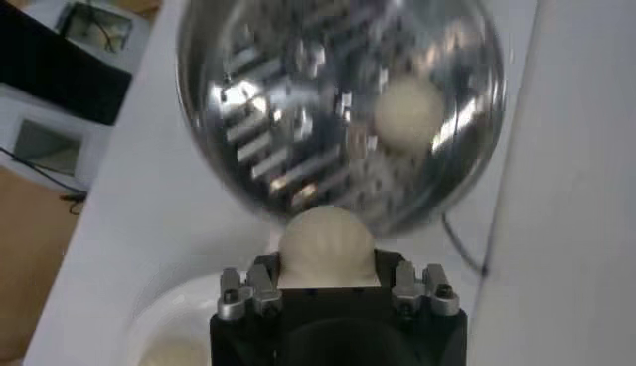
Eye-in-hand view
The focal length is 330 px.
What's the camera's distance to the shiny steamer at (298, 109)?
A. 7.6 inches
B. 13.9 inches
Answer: B
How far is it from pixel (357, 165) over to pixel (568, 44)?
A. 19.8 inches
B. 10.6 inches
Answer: A
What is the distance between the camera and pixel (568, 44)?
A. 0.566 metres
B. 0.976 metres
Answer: A
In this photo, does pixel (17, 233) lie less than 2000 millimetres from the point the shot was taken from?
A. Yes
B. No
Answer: A
